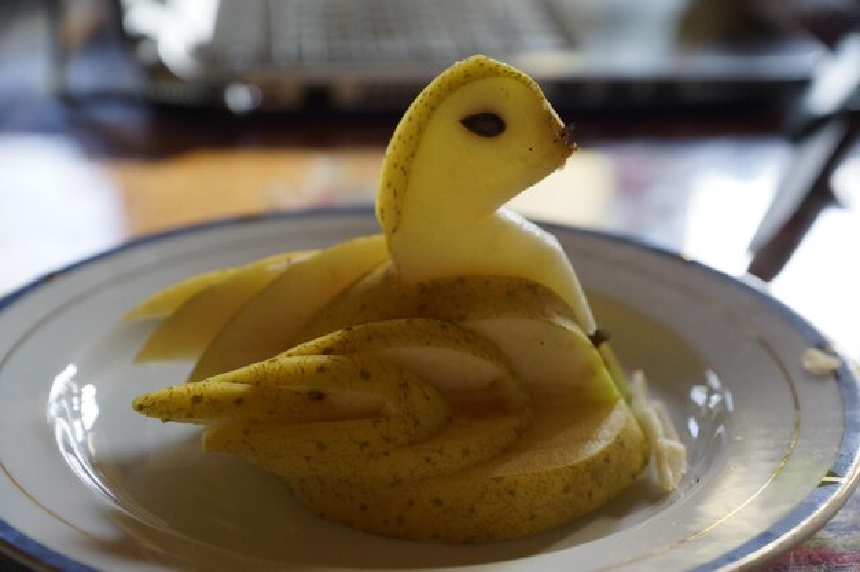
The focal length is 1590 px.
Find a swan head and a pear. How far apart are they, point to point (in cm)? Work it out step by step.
Swan head: pixel (469, 146), depth: about 32.0 cm
Pear: pixel (423, 345), depth: about 31.0 cm
Offset across the image: about 4.1 cm
Depth offset = 32.0 - 31.0 = 1.0 cm
Straight-line distance = sqrt(offset across the image^2 + depth offset^2) = sqrt(4.1^2 + 1.0^2) = 4.2 cm
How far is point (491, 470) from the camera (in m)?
0.304
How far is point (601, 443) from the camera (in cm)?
31.5
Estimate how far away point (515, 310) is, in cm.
32.1
